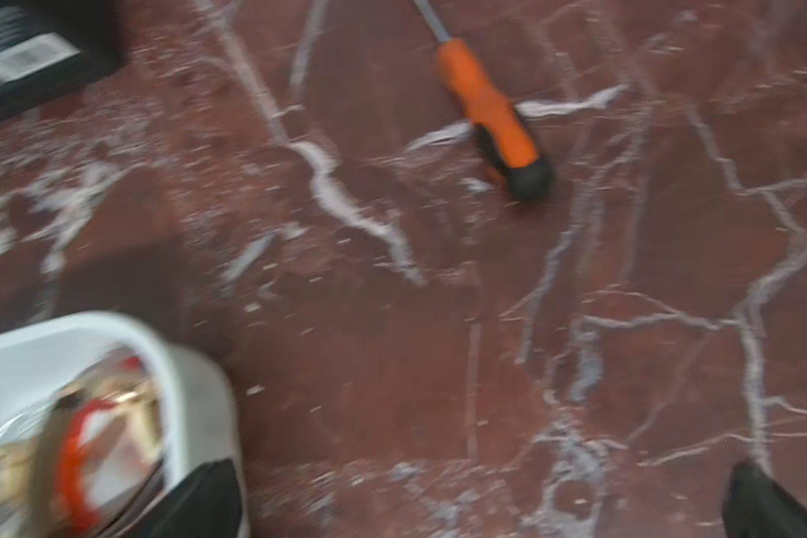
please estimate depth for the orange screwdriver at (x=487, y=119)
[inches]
10.4 in.
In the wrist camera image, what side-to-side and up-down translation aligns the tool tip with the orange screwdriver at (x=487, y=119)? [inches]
0.2 in to the right, 0.2 in up.
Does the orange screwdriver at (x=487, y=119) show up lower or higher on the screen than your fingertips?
Higher.
